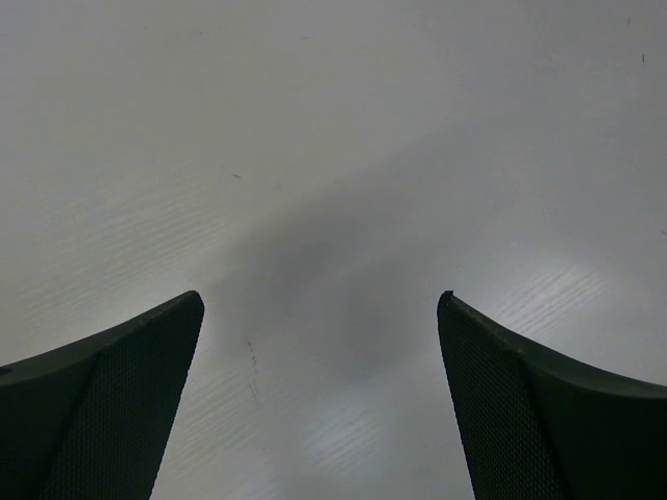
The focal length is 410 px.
### Let me know whether point (134, 101) is farther from the camera than 60 cm.
nope

### Give me the depth of point (598, 311). (Unit: cm) No need to be exact. Answer in a sentence.
The camera depth at point (598, 311) is 34 cm.

### Where along the depth axis is point (524, 135), counting from the camera? (Unit: cm) No need to be exact. Answer in a sentence.
The distance between the lens and point (524, 135) is 34 cm.

### Estimate depth: point (338, 128). (Unit: cm) No need to be exact. Answer in a sentence.
From the viewpoint of this photo, point (338, 128) is 31 cm away.

### How far away from the viewer does point (572, 55) sit? (Unit: cm) No need to be exact. Answer in a sentence.
Point (572, 55) has a depth from the camera of 35 cm.

### How far does point (399, 321) lie from the point of view of this shot? (Unit: cm) No need to be exact. Answer in a sentence.
Point (399, 321) sits 31 cm from the camera.

### Point (229, 329): less than 40 cm from camera?
yep

### How far is point (399, 321) away from point (598, 311)? (Unit: cm) No need to be exact. Answer in a sentence.
Point (598, 311) lies at a distance from point (399, 321) of about 18 cm.

